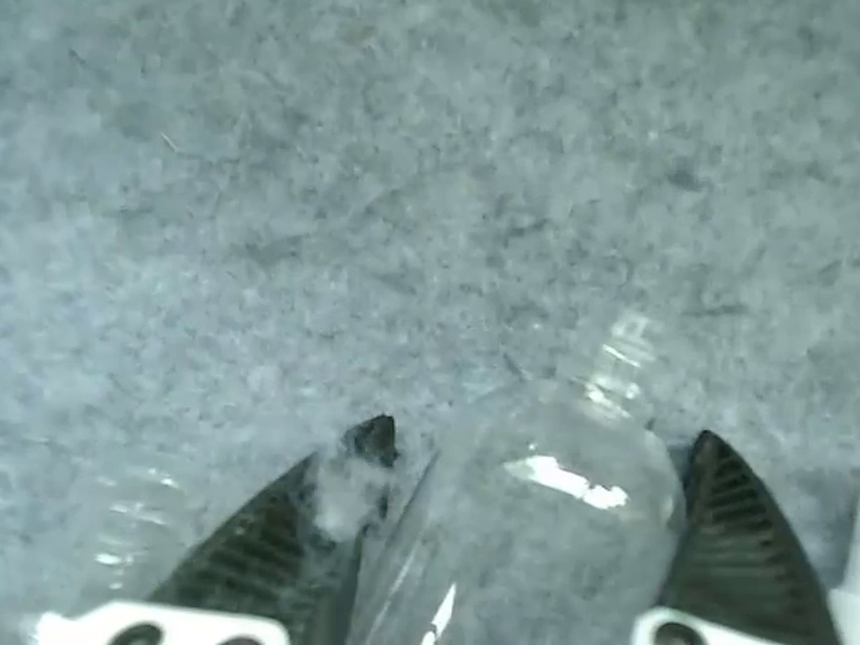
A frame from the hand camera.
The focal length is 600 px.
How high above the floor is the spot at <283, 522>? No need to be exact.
29 mm.
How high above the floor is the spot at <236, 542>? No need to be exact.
38 mm.
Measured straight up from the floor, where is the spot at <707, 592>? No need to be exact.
37 mm.
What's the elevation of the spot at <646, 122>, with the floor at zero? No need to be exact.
0 mm.
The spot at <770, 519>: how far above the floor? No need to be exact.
24 mm.
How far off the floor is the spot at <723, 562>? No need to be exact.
32 mm.
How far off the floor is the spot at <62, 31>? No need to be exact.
0 mm.
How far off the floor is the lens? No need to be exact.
124 mm.
